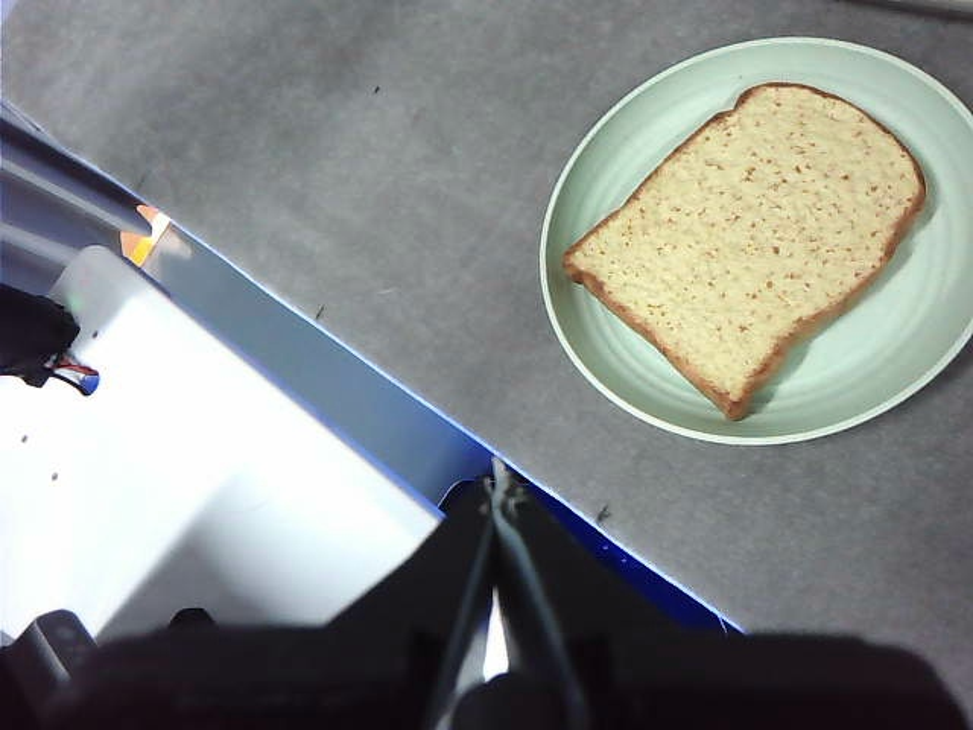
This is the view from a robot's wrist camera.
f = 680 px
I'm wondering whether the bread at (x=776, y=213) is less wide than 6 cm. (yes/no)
no

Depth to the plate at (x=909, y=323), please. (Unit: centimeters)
The camera is 29.6 cm from the plate at (x=909, y=323).

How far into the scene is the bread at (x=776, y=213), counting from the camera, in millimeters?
Looks like 316 mm.

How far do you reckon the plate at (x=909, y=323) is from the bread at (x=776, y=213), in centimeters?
About 7.4 cm apart.

